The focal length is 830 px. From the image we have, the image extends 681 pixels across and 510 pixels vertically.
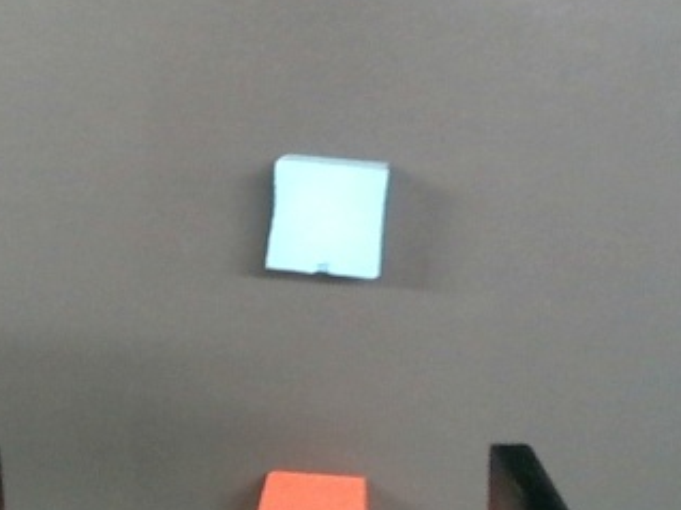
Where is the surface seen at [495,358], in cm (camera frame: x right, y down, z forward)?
(9.5, 6.3, 52.5)

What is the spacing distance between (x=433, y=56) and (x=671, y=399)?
25.4cm

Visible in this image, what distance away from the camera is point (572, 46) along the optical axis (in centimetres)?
49.3

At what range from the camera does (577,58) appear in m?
0.494

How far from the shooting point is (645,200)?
0.507m

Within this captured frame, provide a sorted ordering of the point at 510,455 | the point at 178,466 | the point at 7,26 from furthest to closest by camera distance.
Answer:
1. the point at 178,466
2. the point at 7,26
3. the point at 510,455

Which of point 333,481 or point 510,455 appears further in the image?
point 333,481

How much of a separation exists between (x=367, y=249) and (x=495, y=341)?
10.3 centimetres

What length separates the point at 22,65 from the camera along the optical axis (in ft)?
1.633

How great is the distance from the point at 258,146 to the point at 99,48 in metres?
0.116

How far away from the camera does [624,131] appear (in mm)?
501

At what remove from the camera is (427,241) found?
1.685 feet

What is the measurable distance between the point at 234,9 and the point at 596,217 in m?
0.252

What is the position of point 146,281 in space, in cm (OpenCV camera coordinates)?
(-12.2, 1.6, 51.9)

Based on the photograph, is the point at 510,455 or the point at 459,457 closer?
the point at 510,455

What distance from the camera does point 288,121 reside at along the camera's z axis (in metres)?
0.503

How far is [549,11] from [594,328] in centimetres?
19.3

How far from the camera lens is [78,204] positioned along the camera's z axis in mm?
512

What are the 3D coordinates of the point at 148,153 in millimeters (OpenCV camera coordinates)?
(-119, -64, 506)

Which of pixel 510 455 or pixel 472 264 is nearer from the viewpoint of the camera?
pixel 510 455

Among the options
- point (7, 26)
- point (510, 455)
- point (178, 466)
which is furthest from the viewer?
point (178, 466)

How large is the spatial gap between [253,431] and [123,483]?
3.65 inches

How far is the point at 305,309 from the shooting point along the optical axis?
52.1 cm
